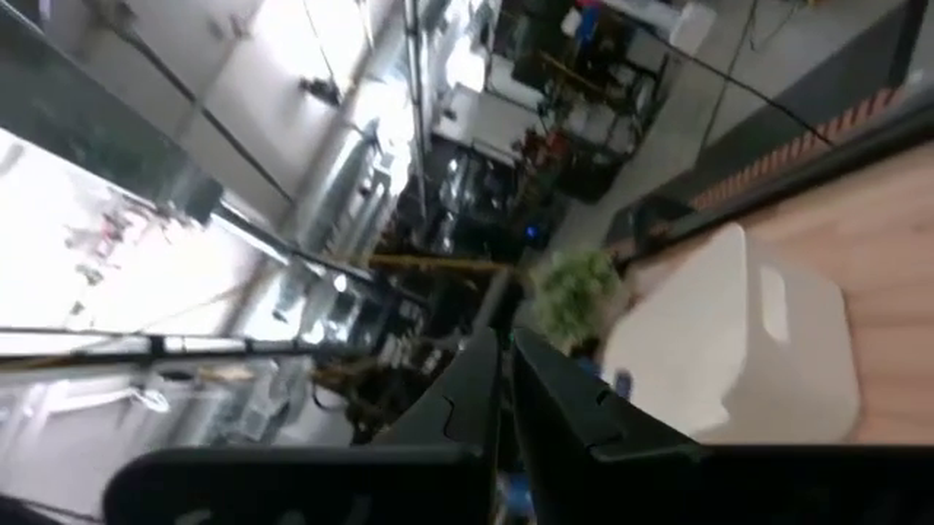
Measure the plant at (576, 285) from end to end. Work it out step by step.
Physical size ~ 12.9 cm
Edges: (576, 254), (576, 343)
Size in pixels = 343 - 254 = 89 px
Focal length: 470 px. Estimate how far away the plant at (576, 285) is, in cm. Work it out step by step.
Distance from the camera = focal length * physical size / size in pixels = 470 * 12.9 / 89 = 68.1 cm
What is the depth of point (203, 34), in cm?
282.5
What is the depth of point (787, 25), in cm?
260.2
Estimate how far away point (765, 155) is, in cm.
220.9
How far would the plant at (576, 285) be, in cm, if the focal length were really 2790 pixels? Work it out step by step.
Distance from the camera = focal length * physical size / size in pixels = 2790 * 12.9 / 89 = 404.4 cm
